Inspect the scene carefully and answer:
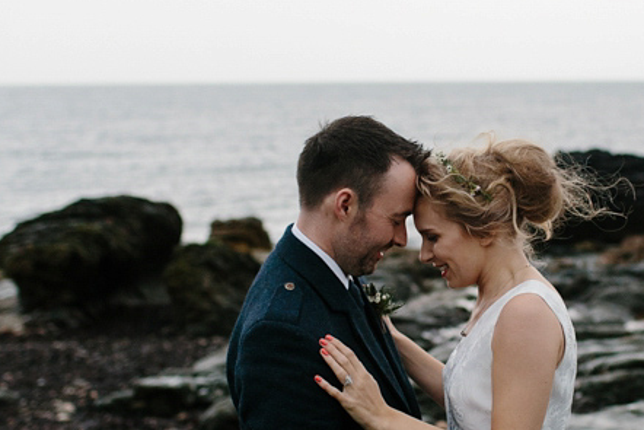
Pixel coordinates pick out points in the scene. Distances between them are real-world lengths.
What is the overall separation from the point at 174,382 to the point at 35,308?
24.1 ft

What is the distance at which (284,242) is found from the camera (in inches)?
128

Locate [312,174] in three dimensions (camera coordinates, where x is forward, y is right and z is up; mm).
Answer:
(3235, -27, 142)

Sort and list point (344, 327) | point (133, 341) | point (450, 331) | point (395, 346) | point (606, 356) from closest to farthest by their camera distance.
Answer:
point (344, 327) < point (395, 346) < point (606, 356) < point (450, 331) < point (133, 341)

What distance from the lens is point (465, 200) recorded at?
3.22 m

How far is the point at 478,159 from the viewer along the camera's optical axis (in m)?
3.31

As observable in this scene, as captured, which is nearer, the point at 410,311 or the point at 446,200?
the point at 446,200

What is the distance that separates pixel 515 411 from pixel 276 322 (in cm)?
84

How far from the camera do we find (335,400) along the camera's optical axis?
290cm

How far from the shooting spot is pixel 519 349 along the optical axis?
301cm

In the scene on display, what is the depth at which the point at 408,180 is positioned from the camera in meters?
3.28

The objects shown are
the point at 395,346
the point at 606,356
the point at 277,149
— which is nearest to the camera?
the point at 395,346

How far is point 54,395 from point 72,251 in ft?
17.4

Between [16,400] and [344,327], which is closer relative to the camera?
[344,327]

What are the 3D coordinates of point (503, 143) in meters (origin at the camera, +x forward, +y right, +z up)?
(3.38, 0.68, 0.27)

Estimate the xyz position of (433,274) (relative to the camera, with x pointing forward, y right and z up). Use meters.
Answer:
(18.88, 2.33, -1.25)

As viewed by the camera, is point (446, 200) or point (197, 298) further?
point (197, 298)

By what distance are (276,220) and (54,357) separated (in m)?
18.5

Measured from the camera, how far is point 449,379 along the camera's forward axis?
135 inches

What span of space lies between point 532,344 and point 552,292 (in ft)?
0.96

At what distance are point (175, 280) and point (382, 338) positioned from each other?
14552 millimetres

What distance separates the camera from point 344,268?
10.7ft

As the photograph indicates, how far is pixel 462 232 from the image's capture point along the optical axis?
330 centimetres
